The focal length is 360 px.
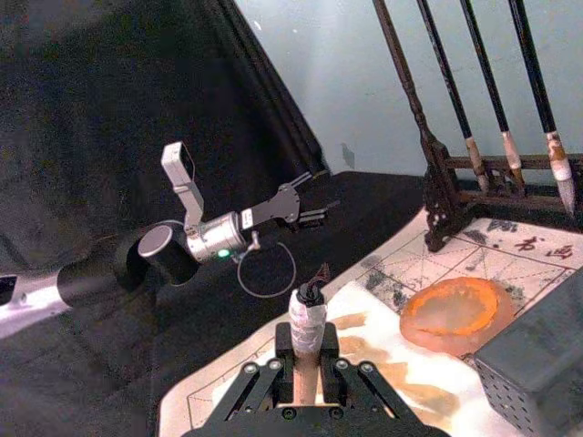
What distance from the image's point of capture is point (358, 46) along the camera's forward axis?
0.662m

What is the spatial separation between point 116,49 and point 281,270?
70.6cm

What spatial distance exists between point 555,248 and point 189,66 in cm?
92.3

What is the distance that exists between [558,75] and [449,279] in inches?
10.00

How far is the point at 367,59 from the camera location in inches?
25.96

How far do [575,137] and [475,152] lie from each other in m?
0.144

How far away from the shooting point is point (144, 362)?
96.8cm

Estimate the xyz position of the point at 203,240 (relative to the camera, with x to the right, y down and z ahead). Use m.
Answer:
(-0.124, 0.032, 0.519)

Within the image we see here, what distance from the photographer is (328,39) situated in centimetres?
72.5

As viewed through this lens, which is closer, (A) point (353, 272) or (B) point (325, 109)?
(A) point (353, 272)

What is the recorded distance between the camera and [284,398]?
0.454 ft

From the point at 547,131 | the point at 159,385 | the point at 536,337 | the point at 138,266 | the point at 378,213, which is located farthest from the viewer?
the point at 378,213

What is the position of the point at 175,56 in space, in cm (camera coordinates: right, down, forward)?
(-30.3, -43.2, 94.9)

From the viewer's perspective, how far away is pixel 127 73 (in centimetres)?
90.2

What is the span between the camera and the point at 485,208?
1.594ft

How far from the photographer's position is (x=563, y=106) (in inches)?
15.86

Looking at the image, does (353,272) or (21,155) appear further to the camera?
(21,155)

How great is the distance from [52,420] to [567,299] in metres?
1.108

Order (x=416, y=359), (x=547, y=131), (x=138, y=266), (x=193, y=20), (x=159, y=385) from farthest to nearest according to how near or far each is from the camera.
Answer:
(x=193, y=20) → (x=138, y=266) → (x=159, y=385) → (x=416, y=359) → (x=547, y=131)

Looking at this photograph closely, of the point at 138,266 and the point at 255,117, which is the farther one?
the point at 255,117

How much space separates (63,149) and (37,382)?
22.52 inches

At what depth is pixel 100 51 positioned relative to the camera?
87.3 centimetres

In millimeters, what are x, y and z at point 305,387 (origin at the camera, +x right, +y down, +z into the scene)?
(7, 73, 154)
